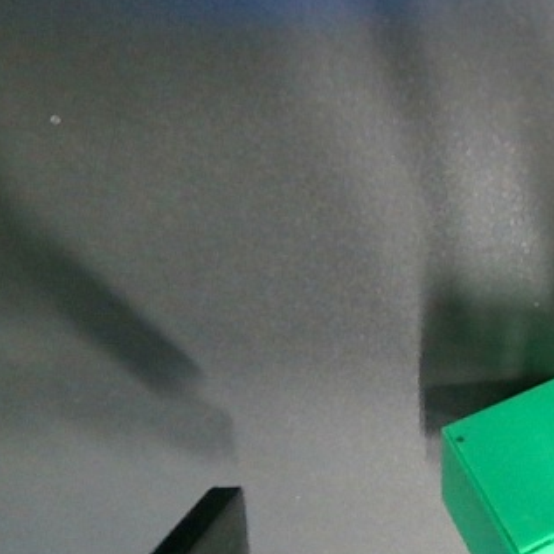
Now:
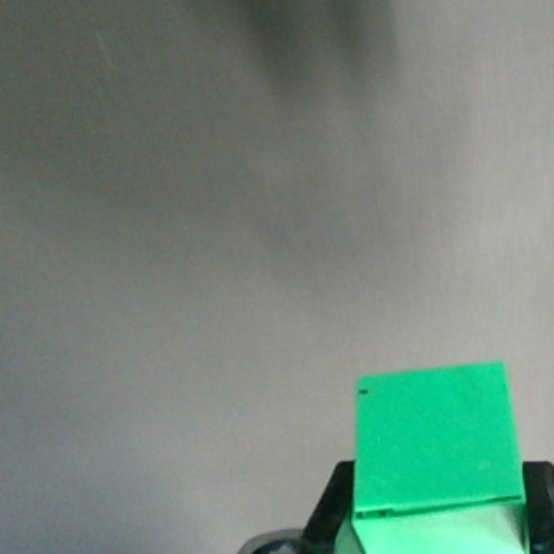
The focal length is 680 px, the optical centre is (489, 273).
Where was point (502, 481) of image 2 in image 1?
moved
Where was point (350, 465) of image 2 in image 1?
on the gripper
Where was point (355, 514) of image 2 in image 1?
on the gripper
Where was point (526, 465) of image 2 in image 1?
on the gripper
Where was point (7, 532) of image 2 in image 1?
out of view
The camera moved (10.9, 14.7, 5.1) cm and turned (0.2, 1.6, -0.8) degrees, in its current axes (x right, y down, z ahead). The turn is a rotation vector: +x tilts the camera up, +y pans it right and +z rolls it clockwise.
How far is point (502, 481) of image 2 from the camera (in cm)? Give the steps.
In image 1: it moved, so can't triangulate
Depth ≈ 13.4 cm
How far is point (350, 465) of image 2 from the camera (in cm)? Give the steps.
In image 1: it moves with the camera, so can't triangulate
Depth ≈ 15.9 cm
